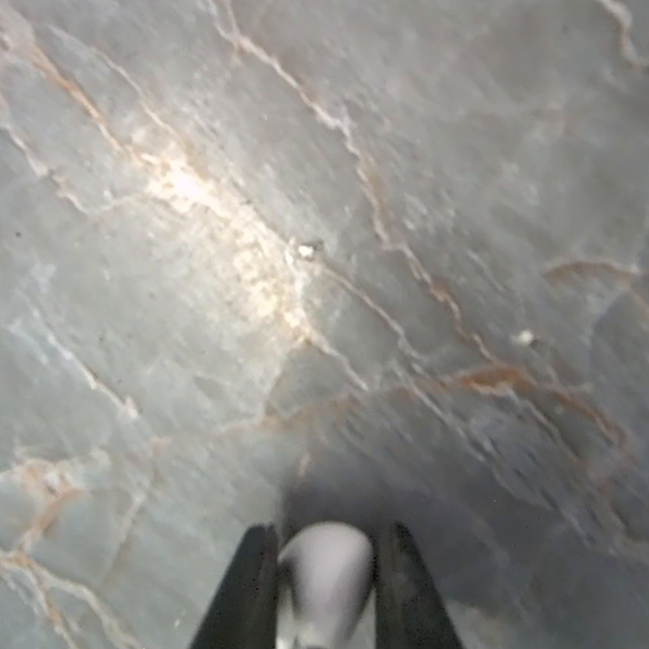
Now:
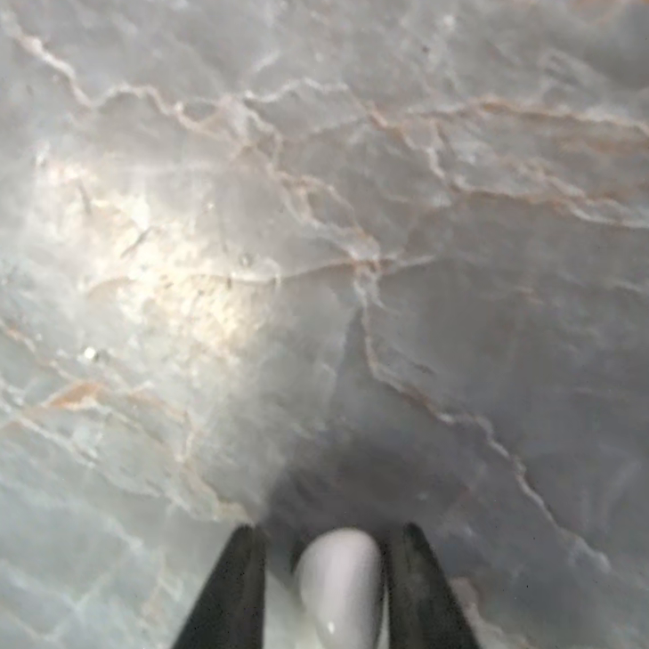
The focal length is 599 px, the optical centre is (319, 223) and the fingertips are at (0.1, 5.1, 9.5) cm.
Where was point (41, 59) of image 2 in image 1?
out of view
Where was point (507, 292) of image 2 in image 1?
out of view
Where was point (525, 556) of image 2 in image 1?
out of view
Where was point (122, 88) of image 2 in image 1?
out of view
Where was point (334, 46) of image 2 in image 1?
out of view
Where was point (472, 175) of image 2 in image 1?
out of view
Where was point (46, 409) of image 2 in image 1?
[448, 385]
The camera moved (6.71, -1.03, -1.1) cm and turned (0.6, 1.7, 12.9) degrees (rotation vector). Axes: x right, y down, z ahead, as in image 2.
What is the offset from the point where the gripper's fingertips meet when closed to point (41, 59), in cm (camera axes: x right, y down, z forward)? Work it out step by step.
In image 1: out of view, so can't triangulate
Estimated depth ~ 8.8 cm
Right of the camera = (x - centre x) * depth / focal length = (41 - 319) * 8.8 / 599 = -4.1 cm
Down from the camera = (y - centre y) * depth / focal length = (59 - 223) * 8.8 / 599 = -2.4 cm
From the fingertips = (right, down, depth) - fingertips = (-4.1, -2.4, 8.8) - (0.1, 5.1, 9.5) = (-4.2, -7.5, -0.7) cm
Would the fingertips close on that exact spot? no
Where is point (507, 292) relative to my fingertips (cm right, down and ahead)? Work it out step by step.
In image 1: out of view, so can't triangulate
Estimated depth ~ 8.5 cm
Right of the camera = (x - centre x) * depth / focal length = (507 - 319) * 8.5 / 599 = 2.7 cm
Down from the camera = (y - centre y) * depth / focal length = (292 - 223) * 8.5 / 599 = 1.0 cm
From the fingertips = (right, down, depth) - fingertips = (2.7, 1.0, 8.5) - (0.1, 5.1, 9.5) = (2.6, -4.1, -1.0) cm
Would the fingertips close on that exact spot? no
